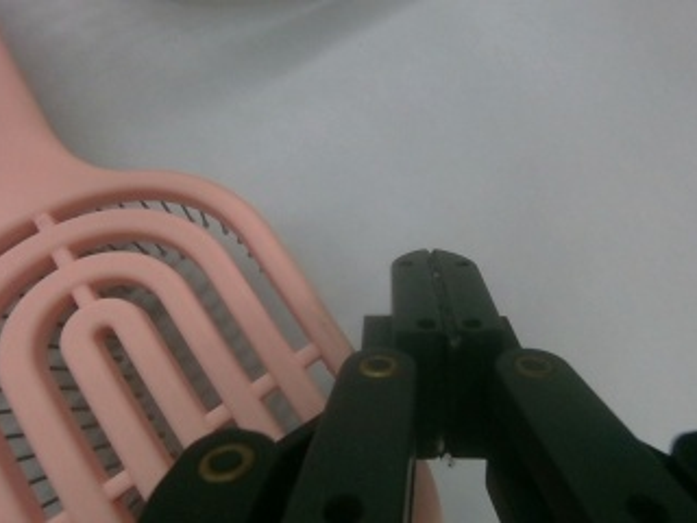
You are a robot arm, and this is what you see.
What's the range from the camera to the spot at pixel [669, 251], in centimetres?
17.7 centimetres.
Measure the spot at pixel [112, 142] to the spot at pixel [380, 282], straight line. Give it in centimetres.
8.5 centimetres.
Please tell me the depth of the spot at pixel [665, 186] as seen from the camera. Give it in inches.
7.4 inches.
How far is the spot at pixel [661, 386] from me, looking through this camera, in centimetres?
15.5 centimetres.
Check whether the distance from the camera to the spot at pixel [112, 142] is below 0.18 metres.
Yes.
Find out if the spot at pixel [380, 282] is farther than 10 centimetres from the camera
Yes.
